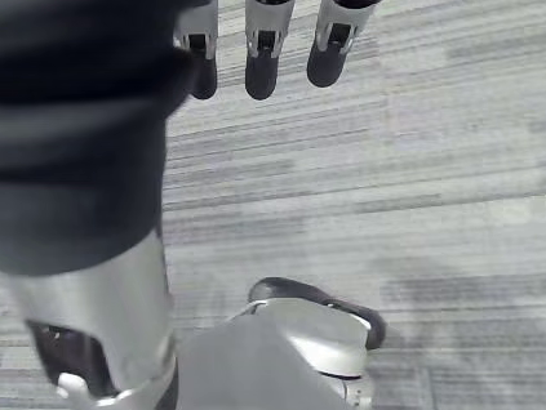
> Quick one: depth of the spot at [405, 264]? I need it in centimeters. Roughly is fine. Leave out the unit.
58
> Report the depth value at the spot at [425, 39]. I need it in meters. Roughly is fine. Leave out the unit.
0.62
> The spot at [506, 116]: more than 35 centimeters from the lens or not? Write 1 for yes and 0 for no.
1
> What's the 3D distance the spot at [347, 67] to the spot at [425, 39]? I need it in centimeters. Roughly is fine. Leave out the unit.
12
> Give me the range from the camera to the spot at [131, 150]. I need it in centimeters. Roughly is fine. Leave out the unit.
5
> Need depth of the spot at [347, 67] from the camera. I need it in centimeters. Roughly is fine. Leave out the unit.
64
